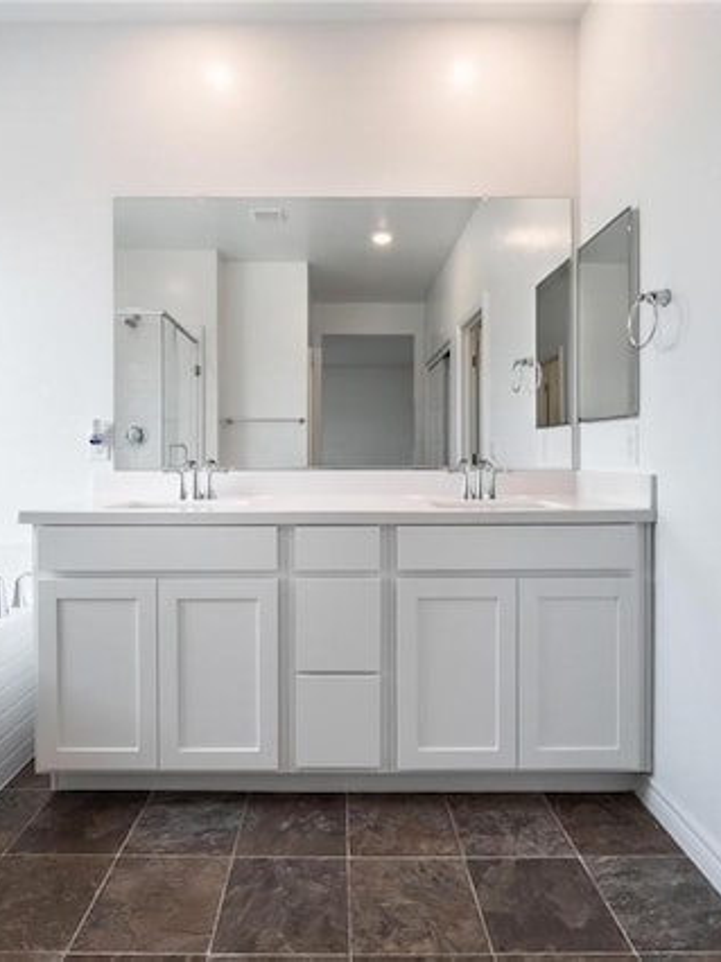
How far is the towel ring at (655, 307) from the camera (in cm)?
202.5
